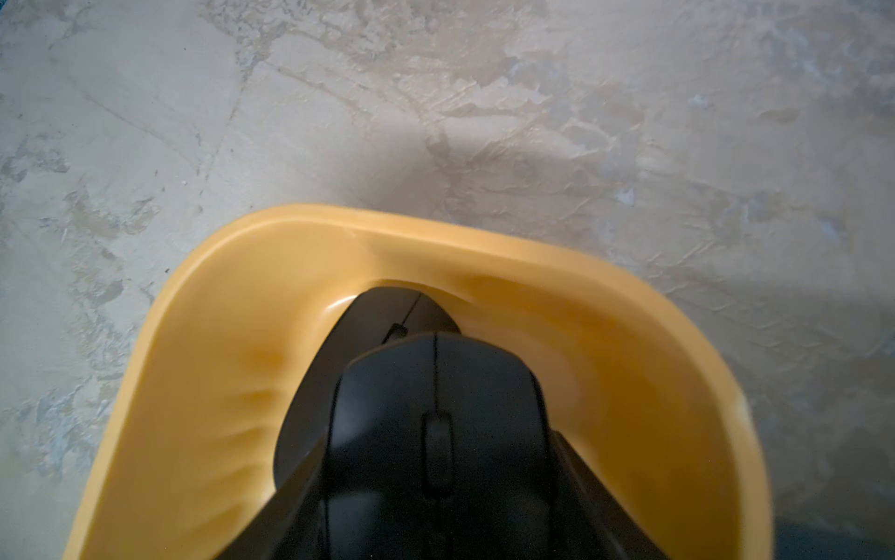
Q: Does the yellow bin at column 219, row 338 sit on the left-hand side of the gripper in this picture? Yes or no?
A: Yes
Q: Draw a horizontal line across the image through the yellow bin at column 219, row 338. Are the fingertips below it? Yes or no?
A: Yes
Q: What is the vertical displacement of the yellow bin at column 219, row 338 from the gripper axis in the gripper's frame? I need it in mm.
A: Up: 19 mm
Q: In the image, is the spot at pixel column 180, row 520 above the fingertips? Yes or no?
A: No
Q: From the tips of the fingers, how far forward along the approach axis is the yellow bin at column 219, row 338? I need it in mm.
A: 29 mm
